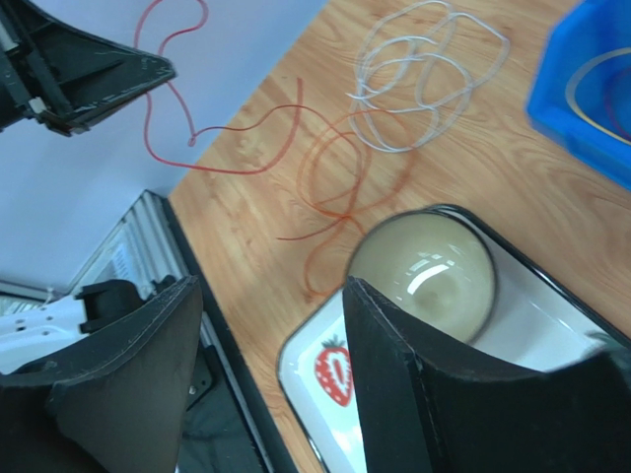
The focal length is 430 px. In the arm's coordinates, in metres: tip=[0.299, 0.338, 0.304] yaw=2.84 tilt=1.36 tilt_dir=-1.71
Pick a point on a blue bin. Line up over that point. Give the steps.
Blue bin: pixel (608, 25)
Going straight down, the gripper lands at: (479, 367)
Offset right in the picture ≈ 0.151 m
Offset up in the picture ≈ 0.216 m
Picture right, in the arm's axes = (cos(yaw), sin(yaw)) = (cos(2.84), sin(2.84)) = (-0.955, 0.297)
Picture up, in the arm's axes = (-sin(yaw), cos(yaw)) = (-0.297, -0.955)
Move = offset right * picture right + offset up * picture up = 0.151 * (-0.955, 0.297) + 0.216 * (-0.297, -0.955) = (-0.208, -0.161) m
Target = tip + move = (0.299, 0.338) + (-0.208, -0.161) = (0.091, 0.177) m
Length of the move = sqrt((-0.208)^2 + (-0.161)^2) = 0.263 m
Lined up to begin with (within 0.02 m)? 0.263 >= 0.02, so no
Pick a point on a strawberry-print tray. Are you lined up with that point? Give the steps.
Strawberry-print tray: pixel (544, 330)
Going straight down, the gripper lands at: (479, 367)
Offset right in the picture ≈ 0.056 m
Offset up in the picture ≈ 0.024 m
Picture right, in the arm's axes = (cos(yaw), sin(yaw)) = (cos(2.84), sin(2.84)) = (-0.955, 0.297)
Picture up, in the arm's axes = (-sin(yaw), cos(yaw)) = (-0.297, -0.955)
Move = offset right * picture right + offset up * picture up = 0.056 * (-0.955, 0.297) + 0.024 * (-0.297, -0.955) = (-0.061, -0.006) m
Target = tip + move = (0.299, 0.338) + (-0.061, -0.006) = (0.238, 0.332) m
Length of the move = sqrt((-0.061)^2 + (-0.006)^2) = 0.061 m
Lined up (within 0.02 m)? 0.061 >= 0.02, so no
